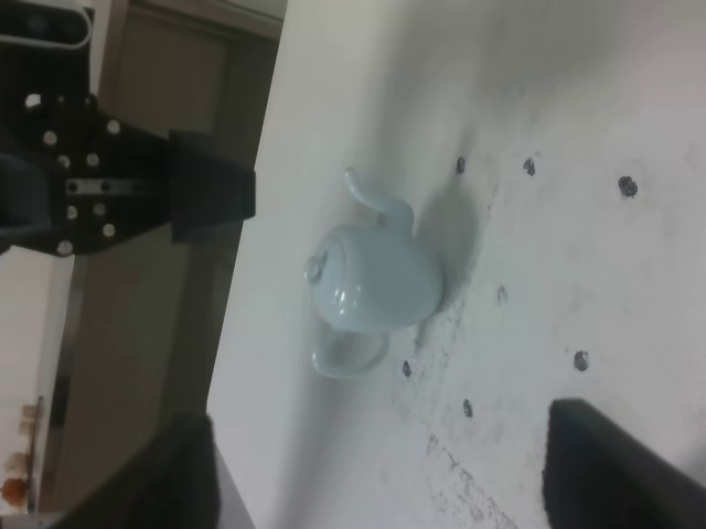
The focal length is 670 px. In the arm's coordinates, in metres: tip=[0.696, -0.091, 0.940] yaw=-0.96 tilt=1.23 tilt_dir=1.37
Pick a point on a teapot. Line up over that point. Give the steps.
Teapot: at (373, 281)
Going straight down, the gripper lands: right of the image
Error right in the image ≈ -0.198 m
Error up in the image ≈ 0.109 m
Image right, in the arm's axes = (cos(yaw), sin(yaw)) = (cos(-0.96), sin(-0.96)) = (0.574, -0.819)
Image up, in the arm's axes = (-sin(yaw), cos(yaw)) = (0.819, 0.574)
Move = error right × image right + error up × image up = -0.198 × (0.574, -0.819) + 0.109 × (0.819, 0.574) = (-0.024, 0.225) m
Target = tip + move = (0.696, -0.091) + (-0.024, 0.225) = (0.672, 0.134) m
Length of the move = √((-0.024)² + 0.225²) = 0.226 m
Lined up before the move (within 0.02 m)? 0.226 ≥ 0.02, so no
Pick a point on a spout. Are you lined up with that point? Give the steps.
Spout: at (398, 214)
Going straight down, the gripper lands: right of the image
Error right in the image ≈ -0.212 m
Error up in the image ≈ 0.163 m
Image right, in the arm's axes = (cos(yaw), sin(yaw)) = (cos(-0.96), sin(-0.96)) = (0.574, -0.819)
Image up, in the arm's axes = (-sin(yaw), cos(yaw)) = (0.819, 0.574)
Move = error right × image right + error up × image up = -0.212 × (0.574, -0.819) + 0.163 × (0.819, 0.574) = (0.012, 0.267) m
Target = tip + move = (0.696, -0.091) + (0.012, 0.267) = (0.708, 0.176) m
Length of the move = √(0.012² + 0.267²) = 0.267 m
Lined up (within 0.02 m)? 0.267 ≥ 0.02, so no
